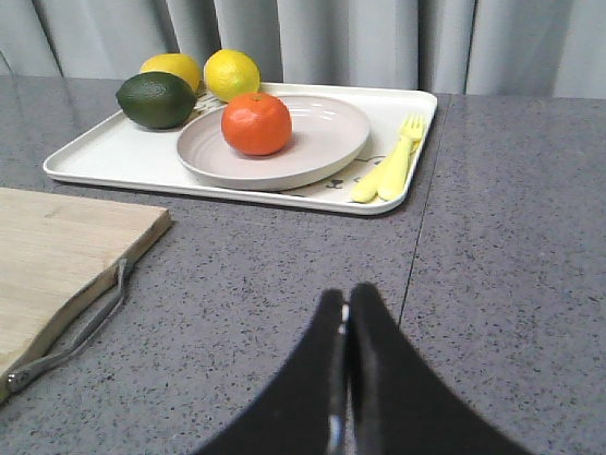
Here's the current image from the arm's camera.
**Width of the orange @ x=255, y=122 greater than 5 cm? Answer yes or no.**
yes

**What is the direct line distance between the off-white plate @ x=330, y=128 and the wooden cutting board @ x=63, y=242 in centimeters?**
about 30 cm

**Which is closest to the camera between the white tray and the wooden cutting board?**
the wooden cutting board

